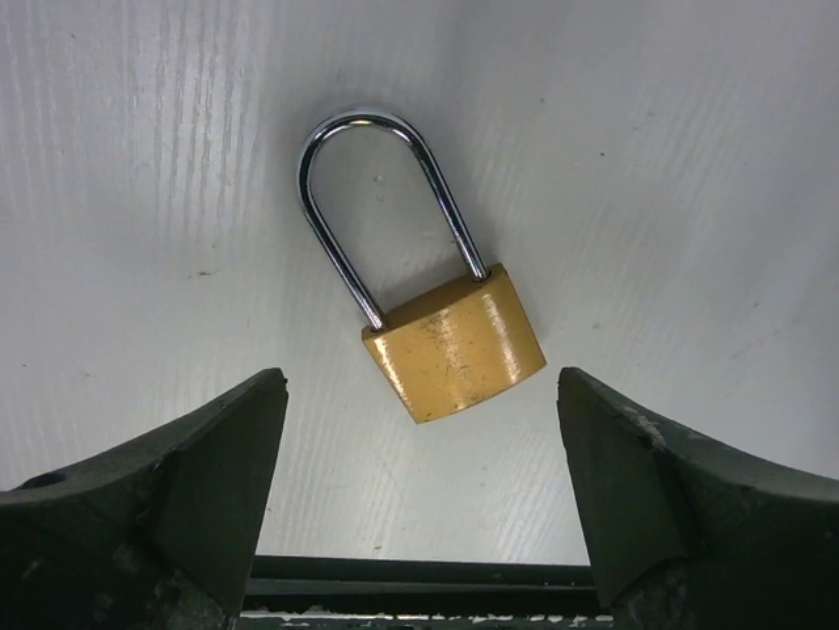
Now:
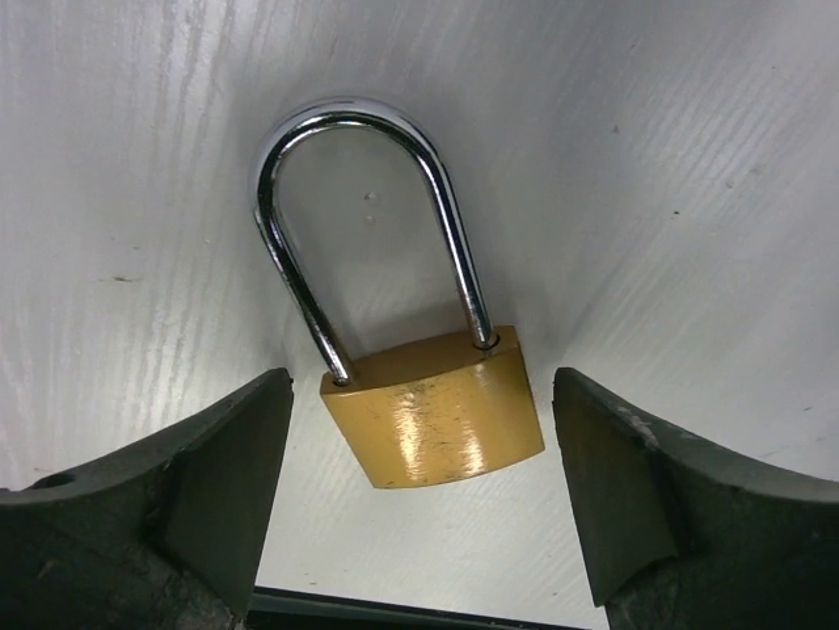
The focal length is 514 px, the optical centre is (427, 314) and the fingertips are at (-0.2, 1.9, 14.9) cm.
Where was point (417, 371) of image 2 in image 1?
[433, 306]
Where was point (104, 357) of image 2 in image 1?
[193, 343]
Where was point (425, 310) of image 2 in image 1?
[433, 263]
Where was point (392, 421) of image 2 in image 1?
[421, 353]
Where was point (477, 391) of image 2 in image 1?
[483, 315]
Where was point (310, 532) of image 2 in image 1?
[368, 491]
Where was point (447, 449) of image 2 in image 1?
[468, 372]
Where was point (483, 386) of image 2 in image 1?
[486, 310]
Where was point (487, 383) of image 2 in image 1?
[488, 307]
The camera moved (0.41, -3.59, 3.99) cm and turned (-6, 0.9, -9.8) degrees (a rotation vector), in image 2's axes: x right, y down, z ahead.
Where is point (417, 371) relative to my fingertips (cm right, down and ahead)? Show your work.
In image 1: (433, 306)
Lens distortion: small
Without the rotation = (433, 306) rotated by (6, -0.9, 9.8) degrees = (431, 253)
Parallax in y = 253 − 371 = -118 px
Pixels from centre = 253 − 314 = -61 px
Depth = (focal length × move down − pixels from centre × move ahead) ÷ parallax = (514 × (-3.59) − (-61) × 3.99) ÷ (-118) = (-1845.26 − (-243.39)) ÷ (-118) = -1601.87 ÷ (-118) = 13.6 cm
Right of the camera = (x − centre x) × depth ÷ focal length = (417 − 427) × 13.6 ÷ 514 = -0.3 cm
Down from the camera = (y − centre y) × depth ÷ focal length = (371 − 314) × 13.6 ÷ 514 = 1.5 cm
Offset = (right, down, depth) − fingertips = (-0.3, 1.5, 13.6) − (-0.2, 1.9, 14.9) = (-0.1, -0.4, -1.3) cm
Is that point where the fingertips would close? maybe
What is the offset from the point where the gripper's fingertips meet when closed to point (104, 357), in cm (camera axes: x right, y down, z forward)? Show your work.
In image 1: (193, 343)
Lens distortion: small
Without the rotation = (193, 343) rotated by (6, -0.9, 9.8) degrees = (185, 248)
Parallax in y = 248 − 357 = -109 px
Pixels from centre = 248 − 314 = -66 px
Depth = (focal length × move down − pixels from centre × move ahead) ÷ parallax = (514 × (-3.59) − (-66) × 3.99) ÷ (-109) = (-1845.26 − (-263.34)) ÷ (-109) = -1581.92 ÷ (-109) = 14.5 cm
Right of the camera = (x − centre x) × depth ÷ focal length = (104 − 427) × 14.5 ÷ 514 = -9.1 cm
Down from the camera = (y − centre y) × depth ÷ focal length = (357 − 314) × 14.5 ÷ 514 = 1.2 cm
Offset = (right, down, depth) − fingertips = (-9.1, 1.2, 14.5) − (-0.2, 1.9, 14.9) = (-8.9, -0.7, -0.4) cm
Is that point where the fingertips would close? no
